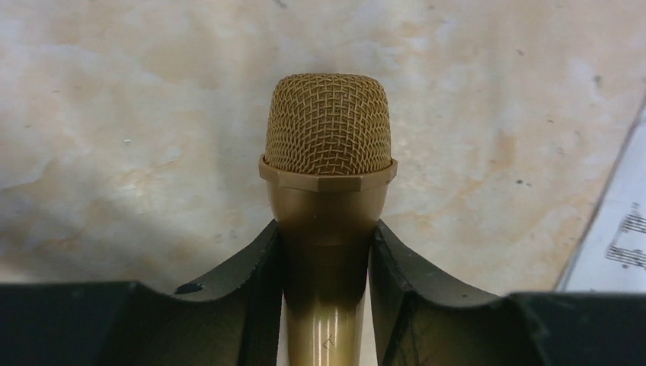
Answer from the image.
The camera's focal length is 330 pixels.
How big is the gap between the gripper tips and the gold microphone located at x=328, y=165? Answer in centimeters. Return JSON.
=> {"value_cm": 5.5}
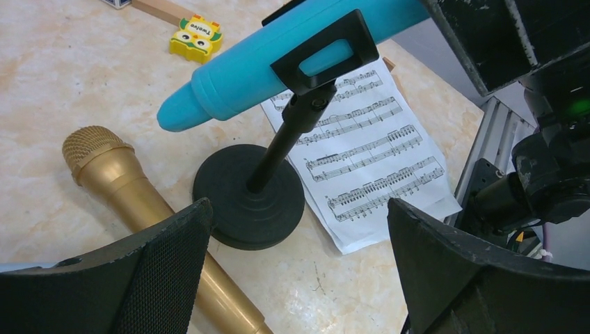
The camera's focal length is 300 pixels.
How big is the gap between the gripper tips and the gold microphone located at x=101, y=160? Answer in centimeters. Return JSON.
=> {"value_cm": 17.5}
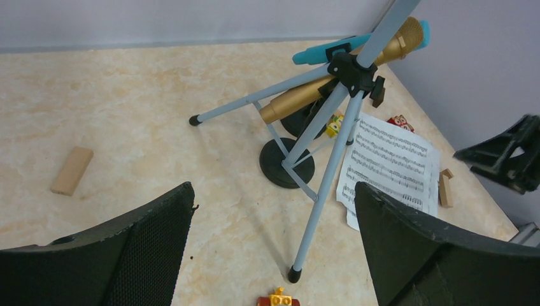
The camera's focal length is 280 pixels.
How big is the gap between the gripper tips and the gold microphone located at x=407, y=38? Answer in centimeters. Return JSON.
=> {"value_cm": 29.0}
